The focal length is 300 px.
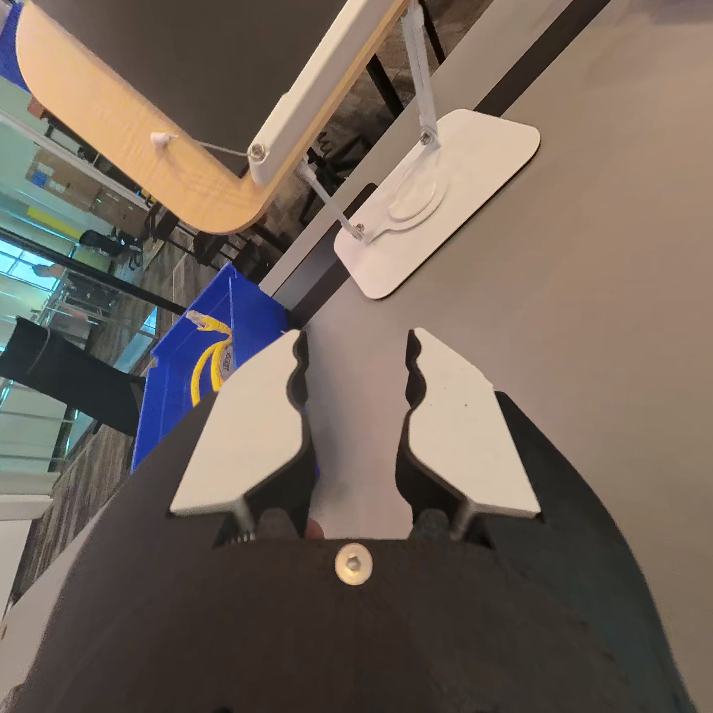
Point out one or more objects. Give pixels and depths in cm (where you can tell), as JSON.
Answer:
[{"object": "grey table", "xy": [579, 308], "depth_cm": 21.5}, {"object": "yellow cable", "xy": [214, 356]}]

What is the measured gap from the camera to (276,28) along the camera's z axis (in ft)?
0.698

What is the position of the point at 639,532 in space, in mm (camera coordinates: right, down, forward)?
(152, 94, 160)

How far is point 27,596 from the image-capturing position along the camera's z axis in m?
0.925

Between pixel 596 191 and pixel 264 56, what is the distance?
0.270 meters

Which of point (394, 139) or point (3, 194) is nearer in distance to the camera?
point (394, 139)

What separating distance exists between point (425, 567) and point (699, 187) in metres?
0.295

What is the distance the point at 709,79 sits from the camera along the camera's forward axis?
0.698 ft

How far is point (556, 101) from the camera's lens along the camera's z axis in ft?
0.936

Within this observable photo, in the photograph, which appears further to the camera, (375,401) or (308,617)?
(375,401)

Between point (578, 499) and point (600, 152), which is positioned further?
point (600, 152)

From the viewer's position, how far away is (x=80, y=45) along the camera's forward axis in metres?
0.230

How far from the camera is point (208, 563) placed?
49 millimetres

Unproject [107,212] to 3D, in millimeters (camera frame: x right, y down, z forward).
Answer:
(-3717, -2157, 4473)

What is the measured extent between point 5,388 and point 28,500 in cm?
155.6

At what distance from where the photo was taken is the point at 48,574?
2.871 ft

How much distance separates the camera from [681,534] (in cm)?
15.2

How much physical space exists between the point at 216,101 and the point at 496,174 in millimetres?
254
